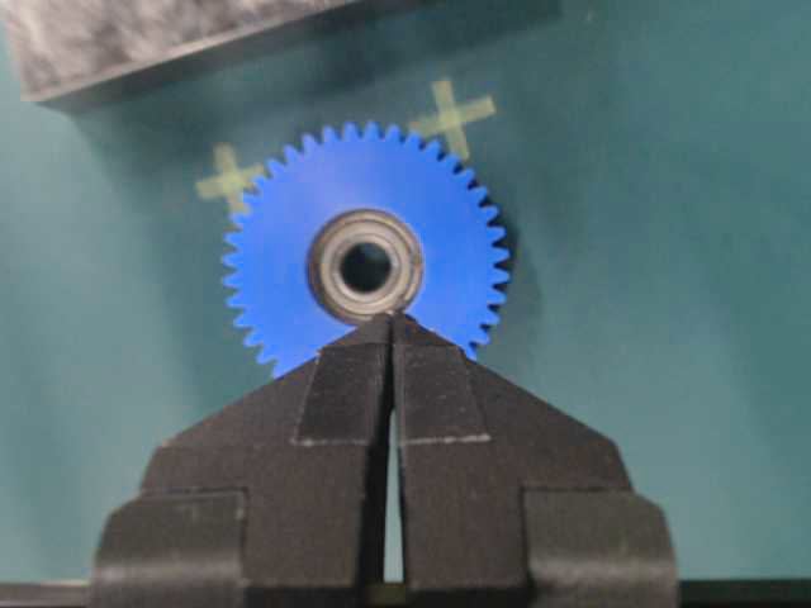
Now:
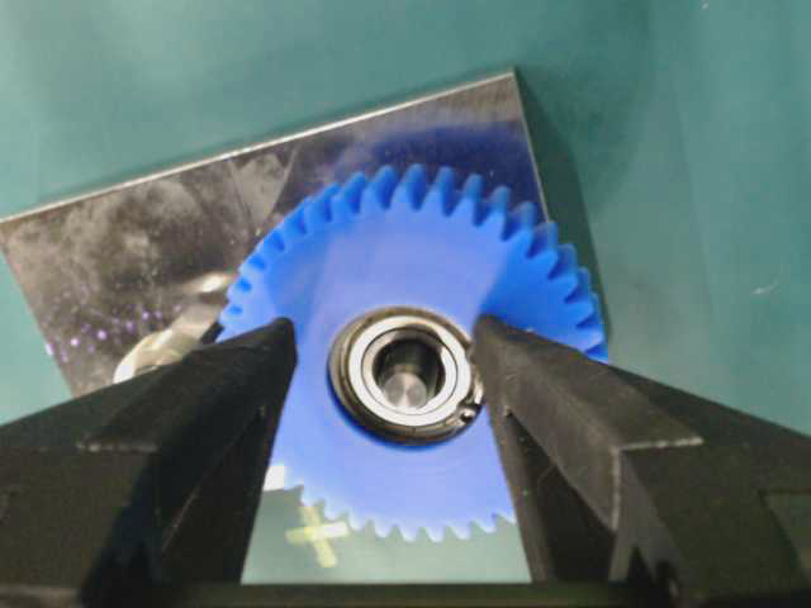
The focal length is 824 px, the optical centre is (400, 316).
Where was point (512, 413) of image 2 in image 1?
on the gripper
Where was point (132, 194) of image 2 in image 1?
out of view
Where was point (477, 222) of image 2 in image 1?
moved
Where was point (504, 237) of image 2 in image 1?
moved
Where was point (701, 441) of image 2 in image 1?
on the gripper
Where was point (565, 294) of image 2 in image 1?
moved
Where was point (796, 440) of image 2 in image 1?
on the gripper
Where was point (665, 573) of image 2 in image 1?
on the gripper
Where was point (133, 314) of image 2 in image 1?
out of view
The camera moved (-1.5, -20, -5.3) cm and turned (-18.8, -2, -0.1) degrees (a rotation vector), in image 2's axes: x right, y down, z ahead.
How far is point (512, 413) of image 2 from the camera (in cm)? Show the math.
Match in image 1: it moves with the camera, so can't triangulate
Depth ~ 14.4 cm
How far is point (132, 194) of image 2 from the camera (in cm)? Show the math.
Match in image 1: out of view, so can't triangulate
Depth ~ 22.3 cm
